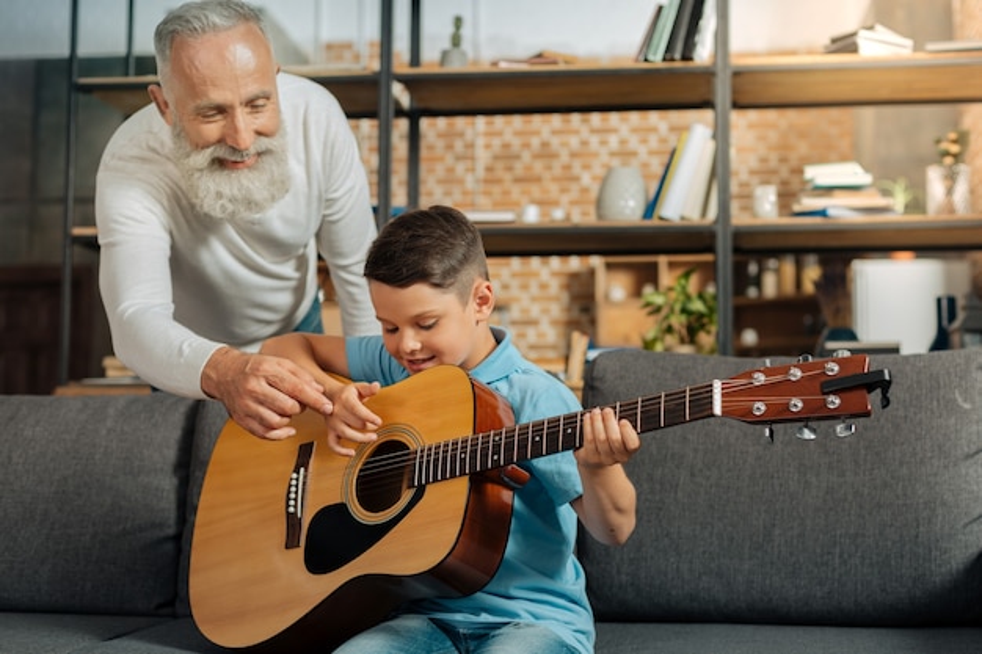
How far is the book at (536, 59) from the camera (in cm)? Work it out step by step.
Edge pixels: (491, 60), (581, 58)
True size: about 27.1 cm
Apparent size = sqrt((581 - 491)^2 + (60 - 58)^2) = 90 px
Focal length: about 1130 px
Depth = focal length * true size / apparent size = 1130 * 27.1 / 90 = 340.3 cm
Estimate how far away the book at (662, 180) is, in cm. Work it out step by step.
Edge pixels: (672, 148), (647, 219)
True size: about 22.4 cm
Apparent size = sqrt((672 - 647)^2 + (219 - 148)^2) = 75 px
Depth = focal length * true size / apparent size = 1130 * 22.4 / 75 = 337.5 cm
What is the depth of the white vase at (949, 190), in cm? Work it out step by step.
Edge pixels: (959, 163), (959, 214)
True size: about 17.9 cm
Apparent size = 214 - 163 = 51 px
Depth = focal length * true size / apparent size = 1130 * 17.9 / 51 = 396.6 cm
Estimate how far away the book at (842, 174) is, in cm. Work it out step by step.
Edge pixels: (803, 177), (872, 175)
True size: about 20.9 cm
Apparent size = sqrt((872 - 803)^2 + (177 - 175)^2) = 69 px
Depth = focal length * true size / apparent size = 1130 * 20.9 / 69 = 342.3 cm
